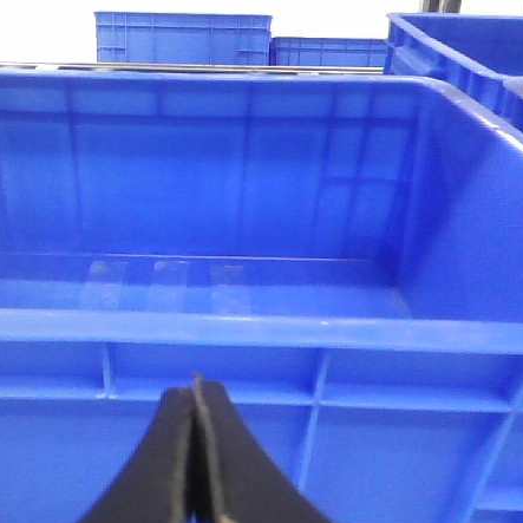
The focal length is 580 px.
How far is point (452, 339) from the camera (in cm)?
17.3
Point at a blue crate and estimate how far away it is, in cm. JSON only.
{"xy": [130, 36], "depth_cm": 141.7}
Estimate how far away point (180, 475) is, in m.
0.08
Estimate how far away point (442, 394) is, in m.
0.19
